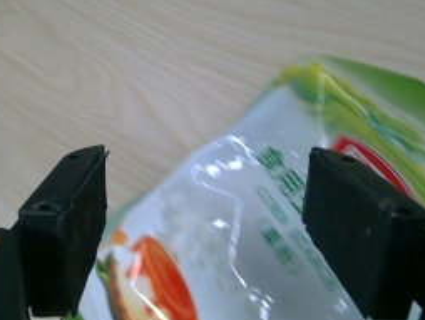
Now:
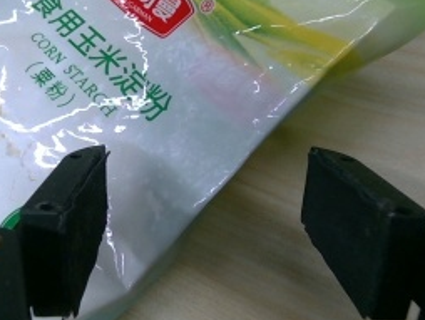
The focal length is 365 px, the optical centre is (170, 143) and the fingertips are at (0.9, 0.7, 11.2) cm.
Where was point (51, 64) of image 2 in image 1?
[277, 224]
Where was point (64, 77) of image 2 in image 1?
[291, 242]
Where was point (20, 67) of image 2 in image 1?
[250, 222]
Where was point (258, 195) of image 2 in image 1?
out of view
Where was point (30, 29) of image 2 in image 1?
[256, 181]
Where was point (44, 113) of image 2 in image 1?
[276, 276]
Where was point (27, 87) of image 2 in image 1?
[258, 245]
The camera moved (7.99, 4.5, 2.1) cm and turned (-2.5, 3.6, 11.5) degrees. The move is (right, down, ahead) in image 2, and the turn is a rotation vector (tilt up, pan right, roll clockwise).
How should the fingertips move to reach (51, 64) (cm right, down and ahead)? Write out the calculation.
Match in image 1: (277, 224)
Lens distortion: small
With the camera's turn undone = (277, 224) rotated by (2.5, -3.6, -11.5) degrees = (264, 186)
Disparity in x = 264 - 51 = 213 px
Pixels from centre = 264 - 170 = 94 px
Depth = (focal length * move right - pixels from centre * move ahead) / disparity = (365 * 7.99 - 94 * 2.1) / 213 = (2916.35 - 197.4) / 213 = 2718.95 / 213 = 12.8 cm
Right of the camera = (x - centre x) * depth / focal length = (51 - 170) * 12.8 / 365 = -4.2 cm
Down from the camera = (y - centre y) * depth / focal length = (64 - 143) * 12.8 / 365 = -2.8 cm
From the fingertips = (right, down, depth) - fingertips = (-4.2, -2.8, 12.8) - (0.9, 0.7, 11.2) = (-5.1, -3.5, 1.6) cm
Between the fingers? no
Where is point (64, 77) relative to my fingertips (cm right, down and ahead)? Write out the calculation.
Match in image 1: (291, 242)
Lens distortion: small
With the camera's turn undone = (291, 242) rotated by (2.5, -3.6, -11.5) degrees = (280, 200)
Disparity in x = 280 - 64 = 216 px
Pixels from centre = 280 - 170 = 110 px
Depth = (focal length * move right - pixels from centre * move ahead) / disparity = (365 * 7.99 - 110 * 2.1) / 216 = (2916.35 - 231) / 216 = 2685.35 / 216 = 12.4 cm
Right of the camera = (x - centre x) * depth / focal length = (64 - 170) * 12.4 / 365 = -3.6 cm
Down from the camera = (y - centre y) * depth / focal length = (77 - 143) * 12.4 / 365 = -2.2 cm
From the fingertips = (right, down, depth) - fingertips = (-3.6, -2.2, 12.4) - (0.9, 0.7, 11.2) = (-4.5, -2.9, 1.2) cm
Between the fingers? no
